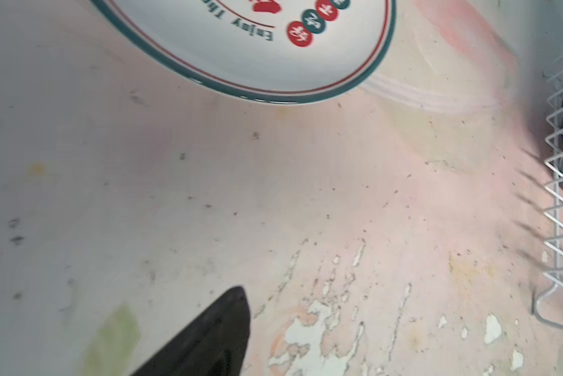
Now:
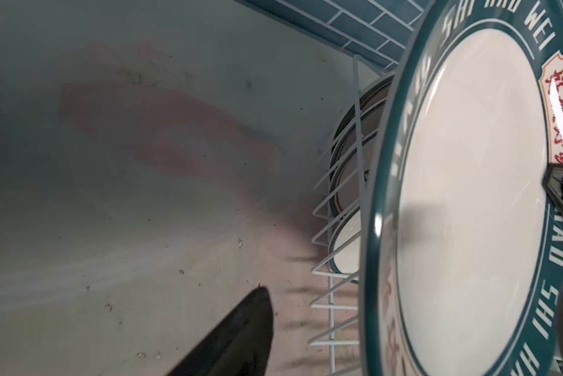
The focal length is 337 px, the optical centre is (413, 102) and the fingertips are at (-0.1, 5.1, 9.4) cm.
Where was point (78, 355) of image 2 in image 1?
[418, 143]
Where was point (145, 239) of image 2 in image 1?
[446, 90]
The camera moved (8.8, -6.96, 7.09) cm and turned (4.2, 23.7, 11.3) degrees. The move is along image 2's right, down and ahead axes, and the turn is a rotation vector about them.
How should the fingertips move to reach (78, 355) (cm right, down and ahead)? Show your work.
Same point in image 1: (418, 143)
Lens distortion: small
With the camera's turn undone = (418, 143) rotated by (-4.2, -23.7, -11.3) degrees = (283, 186)
Shift in x = 283 - 78 = 205 px
Pixels from centre = 283 - 413 = -130 px
Depth = (focal length * move right - pixels from centre * move ahead) / shift = (337 * 8.8 - (-130) * 7.09) / 205 = (2965.6 - (-921.7)) / 205 = 3887.3 / 205 = 19.0 cm
Right of the camera ~ -19.0 cm
Down from the camera ~ 13.3 cm
Offset = (right, down, depth) - fingertips = (-19.0, 13.3, 19.0) - (-0.1, 5.1, 9.4) = (-18.9, 8.2, 9.6) cm
Would the fingertips close on that exact spot? no
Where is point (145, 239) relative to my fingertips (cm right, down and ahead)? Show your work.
Same point in image 1: (446, 90)
Lens distortion: small
With the camera's turn undone = (446, 90) rotated by (-4.2, -23.7, -11.3) degrees = (303, 123)
Shift in x = 303 - 145 = 158 px
Pixels from centre = 303 - 413 = -110 px
Depth = (focal length * move right - pixels from centre * move ahead) / shift = (337 * 8.8 - (-110) * 7.09) / 158 = (2965.6 - (-779.9)) / 158 = 3745.5 / 158 = 23.7 cm
Right of the camera ~ -18.8 cm
Down from the camera ~ 8.8 cm
Offset = (right, down, depth) - fingertips = (-18.8, 8.8, 23.7) - (-0.1, 5.1, 9.4) = (-18.7, 3.7, 14.3) cm
Would the fingertips close on that exact spot? no
